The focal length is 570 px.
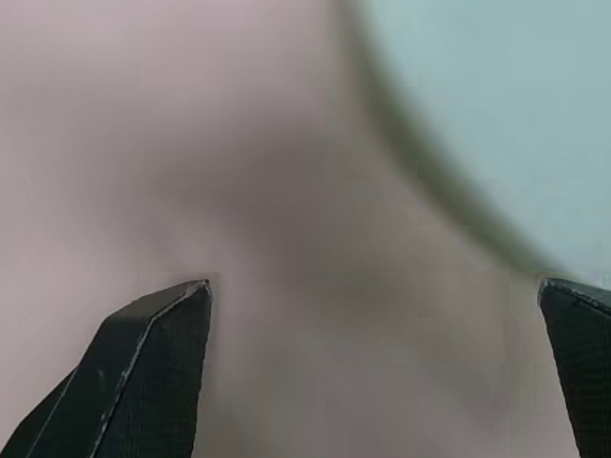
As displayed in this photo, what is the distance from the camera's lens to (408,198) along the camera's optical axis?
0.444 feet

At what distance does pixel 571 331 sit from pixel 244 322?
6.1 centimetres

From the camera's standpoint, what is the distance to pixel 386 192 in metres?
0.135

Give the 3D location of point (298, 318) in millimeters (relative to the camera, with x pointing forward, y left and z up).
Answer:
(118, 1, -19)

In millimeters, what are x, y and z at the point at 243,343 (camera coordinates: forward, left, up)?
(113, 12, -23)

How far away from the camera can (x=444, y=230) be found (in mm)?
132

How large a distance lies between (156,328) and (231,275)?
44mm

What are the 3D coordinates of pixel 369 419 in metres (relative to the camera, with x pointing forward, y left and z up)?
(0.107, -0.012, -0.036)

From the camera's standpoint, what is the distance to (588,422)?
82 millimetres

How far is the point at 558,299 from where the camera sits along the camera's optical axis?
9.5 cm

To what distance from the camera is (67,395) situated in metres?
0.066

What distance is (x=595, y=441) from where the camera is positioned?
79mm

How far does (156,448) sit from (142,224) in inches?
2.32

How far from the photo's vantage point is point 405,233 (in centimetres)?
13.1

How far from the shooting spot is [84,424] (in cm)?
6.2
